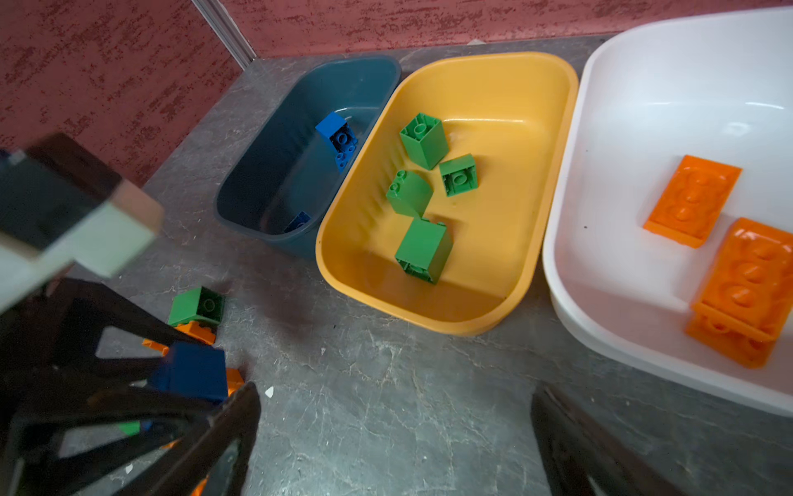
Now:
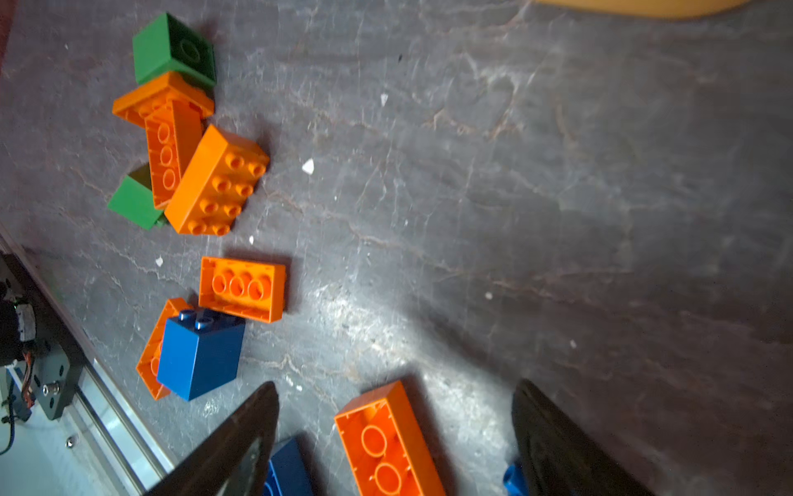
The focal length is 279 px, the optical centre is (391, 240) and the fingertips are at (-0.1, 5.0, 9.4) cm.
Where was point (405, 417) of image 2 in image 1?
out of view
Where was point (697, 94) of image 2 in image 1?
[474, 373]
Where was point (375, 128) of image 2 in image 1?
[316, 369]
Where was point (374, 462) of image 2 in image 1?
out of view
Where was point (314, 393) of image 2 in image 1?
out of view
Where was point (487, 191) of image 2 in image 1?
[377, 422]
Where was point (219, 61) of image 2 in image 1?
[227, 308]
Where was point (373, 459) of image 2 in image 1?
out of view
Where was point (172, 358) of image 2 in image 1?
out of view
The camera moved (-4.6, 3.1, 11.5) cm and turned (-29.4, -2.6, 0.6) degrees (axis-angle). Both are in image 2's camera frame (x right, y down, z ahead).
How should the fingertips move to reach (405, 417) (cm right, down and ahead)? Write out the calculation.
Same point in image 1: out of view, so can't triangulate
Depth ≈ 13.5 cm
Right of the camera ≈ 0.7 cm
Down from the camera ≈ 8.0 cm
From the fingertips = (right, down, depth) - fingertips = (0.7, 8.0, 13.5) - (-0.1, 5.0, 9.4) = (0.8, 3.0, 4.1) cm
Between the fingers? no
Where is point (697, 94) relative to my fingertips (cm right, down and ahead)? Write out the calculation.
Same point in image 1: (474, 373)
Lens distortion: small
Corrected for the turn = (474, 373) rotated by (29.4, 2.6, -0.6) degrees = (480, 221)
Disparity in x = 480 - 697 = -217 px
Pixels from centre = 480 - 391 = 89 px
Depth = (focal length × move right - pixels from centre × move ahead) / disparity = (279 × (-4.6) - 89 × 11.5) / (-217) = (-1283.4 - 1023.5) / (-217) = -2306.9 / (-217) = 10.6 cm
Right of the camera ≈ 11.7 cm
Down from the camera ≈ -5.2 cm
From the fingertips = (right, down, depth) - fingertips = (11.7, -5.2, 10.6) - (-0.1, 5.0, 9.4) = (11.8, -10.2, 1.2) cm
Between the fingers? no
